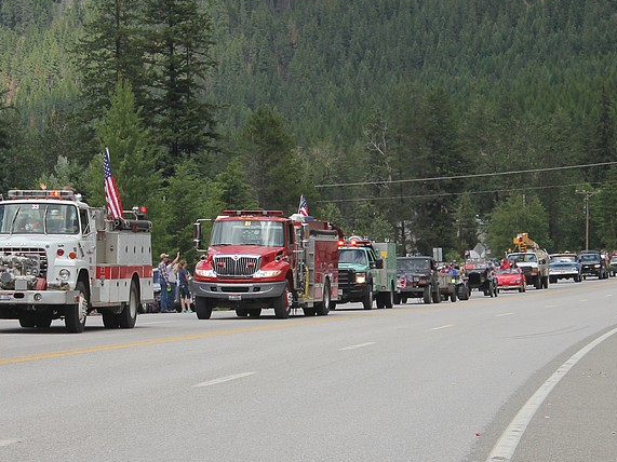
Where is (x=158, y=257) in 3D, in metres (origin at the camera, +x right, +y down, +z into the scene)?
(-7.57, 1.33, 72.28)

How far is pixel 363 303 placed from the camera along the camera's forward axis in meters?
52.1

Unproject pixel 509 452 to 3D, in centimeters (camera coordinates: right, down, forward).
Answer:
(179, 198, 1279)

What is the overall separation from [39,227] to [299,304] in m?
14.8

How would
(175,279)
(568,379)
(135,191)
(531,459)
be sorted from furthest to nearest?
(135,191) > (175,279) > (568,379) > (531,459)

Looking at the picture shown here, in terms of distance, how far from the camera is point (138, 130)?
78.4 meters

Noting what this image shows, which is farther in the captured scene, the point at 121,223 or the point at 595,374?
the point at 121,223

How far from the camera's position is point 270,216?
1639 inches

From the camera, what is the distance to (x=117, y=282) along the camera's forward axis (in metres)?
31.9

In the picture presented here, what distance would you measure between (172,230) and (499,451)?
6772cm

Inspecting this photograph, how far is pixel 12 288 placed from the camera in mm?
28854

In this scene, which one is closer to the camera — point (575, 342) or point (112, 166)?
point (575, 342)

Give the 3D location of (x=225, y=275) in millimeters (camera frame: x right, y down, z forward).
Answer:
(-2315, 1247, 39892)

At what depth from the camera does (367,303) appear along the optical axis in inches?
2047

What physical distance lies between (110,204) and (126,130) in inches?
1363

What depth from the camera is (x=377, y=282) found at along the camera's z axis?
53.4 meters

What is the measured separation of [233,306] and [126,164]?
3589cm

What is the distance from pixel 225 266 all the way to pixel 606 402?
75.7 ft

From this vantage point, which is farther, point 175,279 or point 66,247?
point 175,279

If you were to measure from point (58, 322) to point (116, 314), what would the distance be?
4264mm

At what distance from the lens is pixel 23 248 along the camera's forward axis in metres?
28.8

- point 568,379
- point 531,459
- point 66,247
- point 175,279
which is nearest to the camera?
point 531,459

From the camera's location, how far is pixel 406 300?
68577 mm
